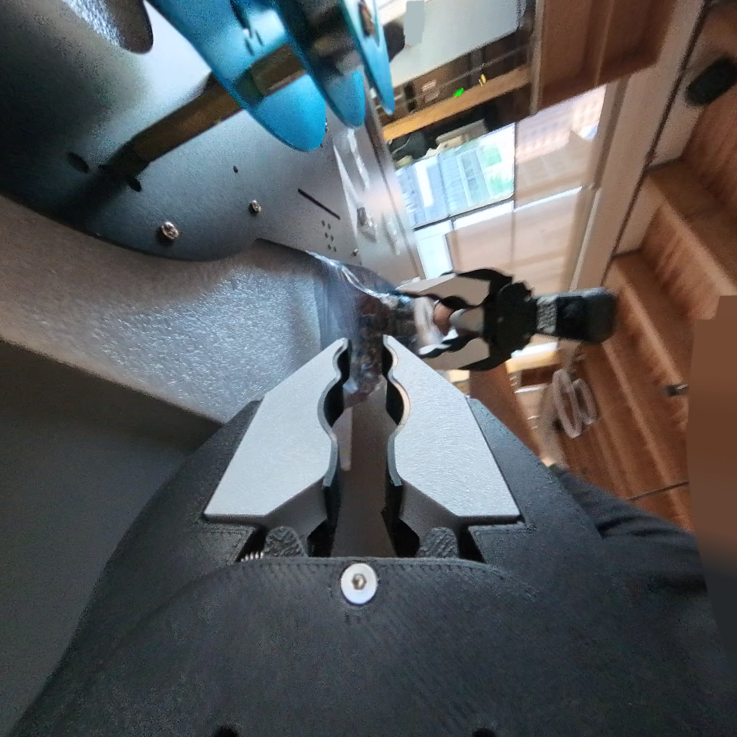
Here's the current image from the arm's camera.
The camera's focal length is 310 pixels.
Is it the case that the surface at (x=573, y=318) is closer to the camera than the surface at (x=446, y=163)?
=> Yes
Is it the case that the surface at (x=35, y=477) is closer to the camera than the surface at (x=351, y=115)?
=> Yes
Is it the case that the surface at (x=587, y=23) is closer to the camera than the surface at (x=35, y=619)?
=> No
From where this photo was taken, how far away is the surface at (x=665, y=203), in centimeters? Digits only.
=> 302.6
